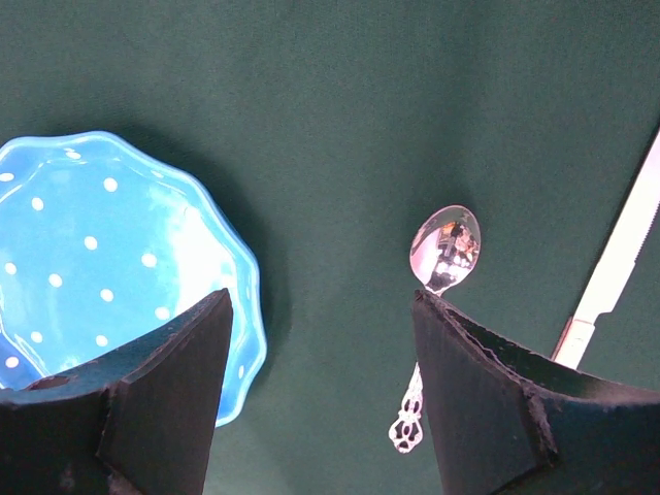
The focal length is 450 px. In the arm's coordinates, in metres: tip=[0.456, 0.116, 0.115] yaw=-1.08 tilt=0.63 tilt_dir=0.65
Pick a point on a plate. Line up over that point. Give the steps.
Plate: pixel (92, 242)
Where the gripper would land: (343, 231)
Gap right in the image ≈ -0.146 m
Gap up in the image ≈ -0.009 m
Image right, in the arm's axes = (cos(yaw), sin(yaw)) = (cos(-1.08), sin(-1.08)) = (0.471, -0.882)
Image up, in the arm's axes = (-sin(yaw), cos(yaw)) = (0.882, 0.471)
Move = gap right × image right + gap up × image up = -0.146 × (0.471, -0.882) + (-0.009) × (0.882, 0.471) = (-0.077, 0.125) m
Goal = tip + move = (0.456, 0.116) + (-0.077, 0.125) = (0.379, 0.241) m
Length of the move = √((-0.077)² + 0.125²) = 0.147 m
Lined up already (within 0.02 m)? 0.147 ≥ 0.02, so no
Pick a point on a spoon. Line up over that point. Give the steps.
Spoon: pixel (444, 250)
Where the gripper would land: (343, 231)
Gap right in the image ≈ 0.053 m
Gap up in the image ≈ -0.003 m
Image right, in the arm's axes = (cos(yaw), sin(yaw)) = (cos(-1.08), sin(-1.08)) = (0.471, -0.882)
Image up, in the arm's axes = (-sin(yaw), cos(yaw)) = (0.882, 0.471)
Move = gap right × image right + gap up × image up = 0.053 × (0.471, -0.882) + (-0.003) × (0.882, 0.471) = (0.022, -0.048) m
Goal = tip + move = (0.456, 0.116) + (0.022, -0.048) = (0.478, 0.068) m
Length of the move = √(0.022² + (-0.048)²) = 0.053 m
Lined up already (within 0.02 m)? 0.053 ≥ 0.02, so no
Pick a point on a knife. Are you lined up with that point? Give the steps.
Knife: pixel (615, 267)
Where the gripper would land: (343, 231)
Gap right in the image ≈ 0.143 m
Gap up in the image ≈ -0.014 m
Image right, in the arm's axes = (cos(yaw), sin(yaw)) = (cos(-1.08), sin(-1.08)) = (0.471, -0.882)
Image up, in the arm's axes = (-sin(yaw), cos(yaw)) = (0.882, 0.471)
Move = gap right × image right + gap up × image up = 0.143 × (0.471, -0.882) + (-0.014) × (0.882, 0.471) = (0.055, -0.133) m
Goal = tip + move = (0.456, 0.116) + (0.055, -0.133) = (0.511, -0.017) m
Length of the move = √(0.055² + (-0.133)²) = 0.144 m
Lined up (within 0.02 m)? 0.144 ≥ 0.02, so no
